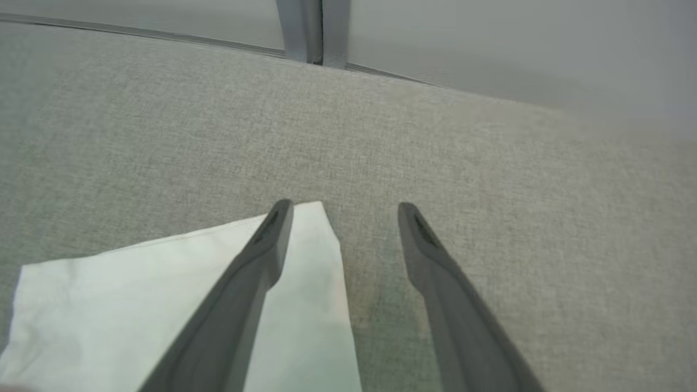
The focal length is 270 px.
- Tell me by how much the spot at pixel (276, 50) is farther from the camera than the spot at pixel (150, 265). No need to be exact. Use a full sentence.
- The extra depth of the spot at pixel (276, 50) over the spot at pixel (150, 265) is 14 in.
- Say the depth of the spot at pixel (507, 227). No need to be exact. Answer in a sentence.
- The distance from the camera to the spot at pixel (507, 227) comes out to 5 in.
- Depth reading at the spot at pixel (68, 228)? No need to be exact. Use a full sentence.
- The estimated depth of the spot at pixel (68, 228) from the camera is 5 in.
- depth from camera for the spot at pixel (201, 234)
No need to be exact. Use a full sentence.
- The z-distance from the camera to the spot at pixel (201, 234) is 5 in.
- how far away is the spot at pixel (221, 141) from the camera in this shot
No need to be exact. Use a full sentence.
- Looking through the camera, the spot at pixel (221, 141) is about 5 in away.
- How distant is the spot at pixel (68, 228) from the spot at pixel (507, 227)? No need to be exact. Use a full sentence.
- The 3D distance between the spot at pixel (507, 227) and the spot at pixel (68, 228) comes to 8 in.
